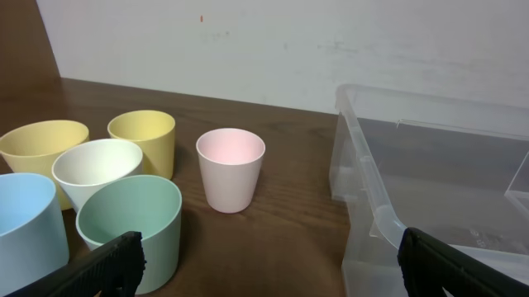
**Question:** If the white cup at <103, 160> were moved to the other side of the pink cup at <230, 148>, which way would it travel in the picture, right or left?
(a) right
(b) left
**Answer:** a

**Question:** On a mirror-reversed display of this view, which side of the green cup at <136, 203> would the pink cup at <230, 148> show up on, right or left?
(a) right
(b) left
**Answer:** b

